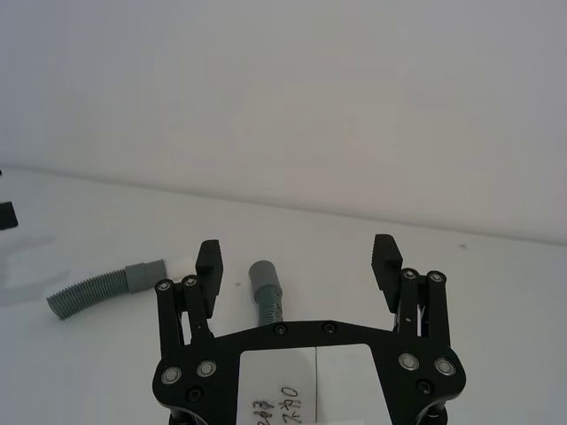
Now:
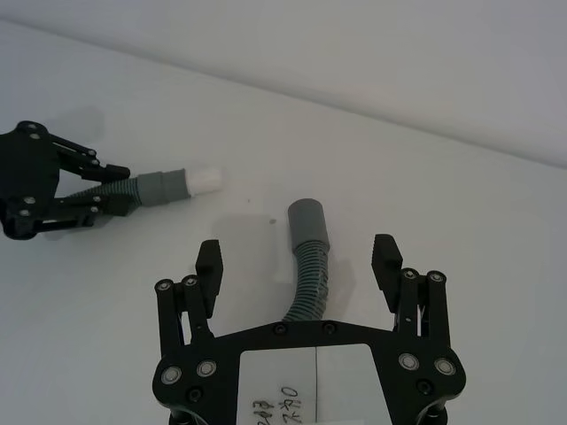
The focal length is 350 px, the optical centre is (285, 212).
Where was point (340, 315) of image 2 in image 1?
hidden
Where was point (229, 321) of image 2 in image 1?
hidden
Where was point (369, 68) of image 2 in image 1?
[294, 186]
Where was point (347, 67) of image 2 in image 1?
[279, 187]
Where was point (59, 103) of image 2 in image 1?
[57, 226]
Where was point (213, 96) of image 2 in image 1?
[181, 214]
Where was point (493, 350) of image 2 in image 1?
hidden
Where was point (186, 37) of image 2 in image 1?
[160, 176]
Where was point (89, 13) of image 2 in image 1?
[86, 164]
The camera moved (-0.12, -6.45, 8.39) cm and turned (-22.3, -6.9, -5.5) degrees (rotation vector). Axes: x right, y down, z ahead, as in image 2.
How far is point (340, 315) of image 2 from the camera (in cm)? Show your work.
In image 1: hidden, so can't triangulate
Estimated depth ≈ 21.7 cm
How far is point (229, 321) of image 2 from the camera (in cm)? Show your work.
In image 1: hidden, so can't triangulate
Estimated depth ≈ 21.5 cm
